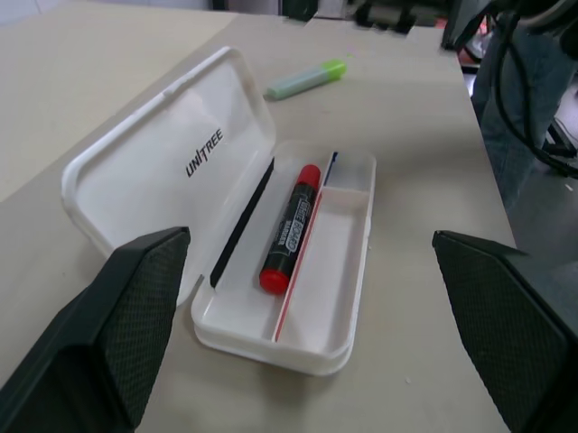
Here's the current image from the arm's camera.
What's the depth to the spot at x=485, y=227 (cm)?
That's 24.9 cm.

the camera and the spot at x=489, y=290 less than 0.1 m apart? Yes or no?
Yes

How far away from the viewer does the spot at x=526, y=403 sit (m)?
The depth is 0.063 m.

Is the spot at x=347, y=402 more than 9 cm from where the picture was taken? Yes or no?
Yes

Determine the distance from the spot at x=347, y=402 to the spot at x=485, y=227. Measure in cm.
Looks like 16.3 cm.

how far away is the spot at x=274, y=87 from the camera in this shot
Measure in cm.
Roughly 40.8 cm from the viewpoint.

